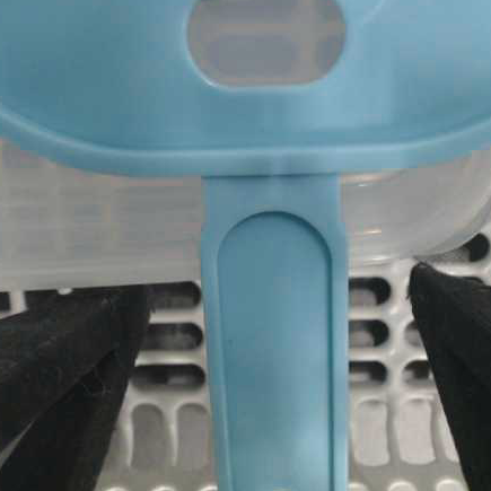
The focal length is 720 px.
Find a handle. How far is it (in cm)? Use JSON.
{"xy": [275, 360], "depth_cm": 13.3}
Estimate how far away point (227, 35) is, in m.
0.117
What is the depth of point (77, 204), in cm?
13.1
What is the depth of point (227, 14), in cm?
11.6
